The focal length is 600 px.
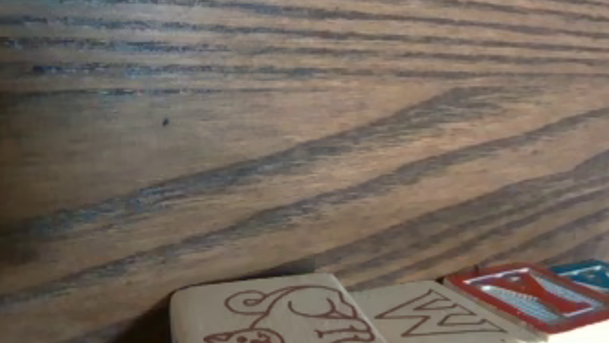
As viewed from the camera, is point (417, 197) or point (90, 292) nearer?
point (90, 292)

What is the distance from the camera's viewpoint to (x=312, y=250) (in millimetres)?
113

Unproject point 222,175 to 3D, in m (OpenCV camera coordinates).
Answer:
(-0.014, 0.001, 0.099)

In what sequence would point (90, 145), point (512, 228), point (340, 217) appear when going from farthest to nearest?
1. point (512, 228)
2. point (340, 217)
3. point (90, 145)

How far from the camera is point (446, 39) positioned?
0.118 meters

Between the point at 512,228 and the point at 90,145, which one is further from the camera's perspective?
the point at 512,228

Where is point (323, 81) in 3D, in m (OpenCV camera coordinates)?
(0.003, -0.015, 0.106)

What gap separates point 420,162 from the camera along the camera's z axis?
0.122 meters

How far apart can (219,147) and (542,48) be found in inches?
3.02

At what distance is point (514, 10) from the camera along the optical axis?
125 millimetres

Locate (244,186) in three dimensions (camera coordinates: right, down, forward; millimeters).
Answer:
(-10, 3, 102)

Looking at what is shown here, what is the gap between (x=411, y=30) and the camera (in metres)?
0.113

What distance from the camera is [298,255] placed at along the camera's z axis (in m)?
0.111

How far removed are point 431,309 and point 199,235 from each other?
0.164 ft

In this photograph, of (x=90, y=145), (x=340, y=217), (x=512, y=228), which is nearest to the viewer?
(x=90, y=145)

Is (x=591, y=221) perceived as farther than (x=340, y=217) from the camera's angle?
Yes

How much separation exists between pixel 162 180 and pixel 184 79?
0.016 metres

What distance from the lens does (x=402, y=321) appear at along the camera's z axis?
0.368 ft

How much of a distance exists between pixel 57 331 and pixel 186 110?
40 millimetres

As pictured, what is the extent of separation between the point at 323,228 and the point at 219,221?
22 mm

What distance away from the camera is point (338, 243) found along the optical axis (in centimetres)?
11.5

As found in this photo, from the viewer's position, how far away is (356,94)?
0.110 metres
